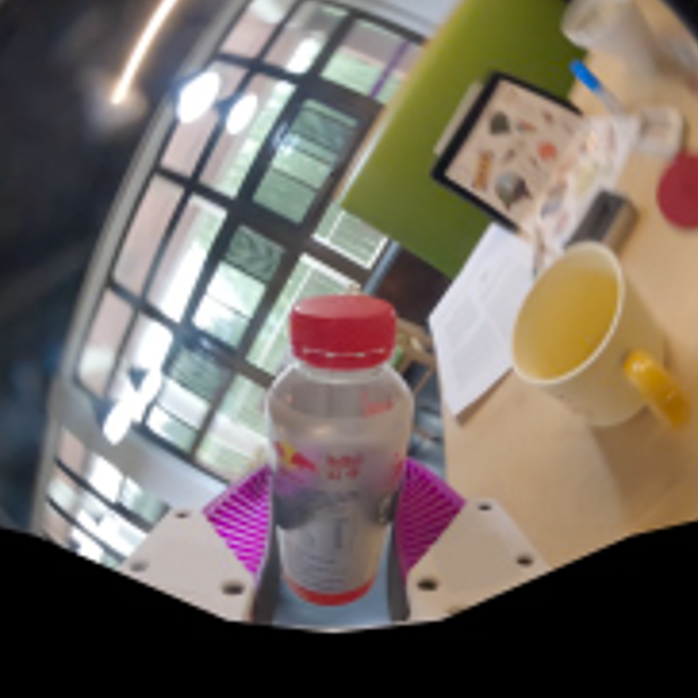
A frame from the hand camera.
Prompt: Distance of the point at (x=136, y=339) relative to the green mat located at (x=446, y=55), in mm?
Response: The 3D distance between the green mat located at (x=446, y=55) and the point at (x=136, y=339) comes to 3520mm.

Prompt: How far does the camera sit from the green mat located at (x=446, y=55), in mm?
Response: Seen from the camera, the green mat located at (x=446, y=55) lies at a depth of 679mm.

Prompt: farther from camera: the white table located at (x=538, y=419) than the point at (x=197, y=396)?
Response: no

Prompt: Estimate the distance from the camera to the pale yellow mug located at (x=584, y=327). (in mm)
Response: Looking through the camera, the pale yellow mug located at (x=584, y=327) is about 201mm away.

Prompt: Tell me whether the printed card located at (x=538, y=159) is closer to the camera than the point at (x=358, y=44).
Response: yes

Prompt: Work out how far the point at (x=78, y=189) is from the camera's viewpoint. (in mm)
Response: The z-distance from the camera to the point at (x=78, y=189) is 1827mm.

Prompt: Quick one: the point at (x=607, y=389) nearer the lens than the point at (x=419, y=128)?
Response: yes

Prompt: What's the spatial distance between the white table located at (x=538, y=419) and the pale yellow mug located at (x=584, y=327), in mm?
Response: A string stretched from the white table located at (x=538, y=419) to the pale yellow mug located at (x=584, y=327) would measure 84mm.

